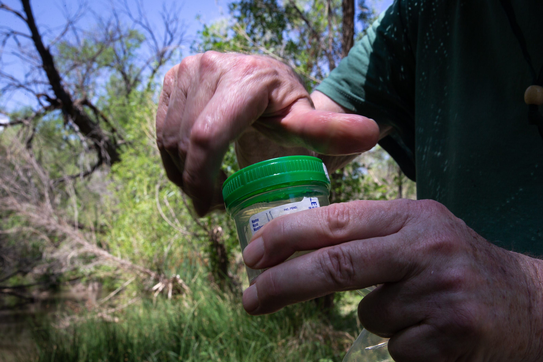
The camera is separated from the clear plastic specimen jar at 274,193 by 25.5 centimeters.
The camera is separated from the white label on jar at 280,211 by 24.0 centimeters.
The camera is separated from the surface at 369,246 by 20.7 centimeters.
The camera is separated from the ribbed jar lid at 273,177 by 25.0 centimeters.
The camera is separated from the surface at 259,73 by 31.3 centimeters.
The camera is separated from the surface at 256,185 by 25.3 centimeters.
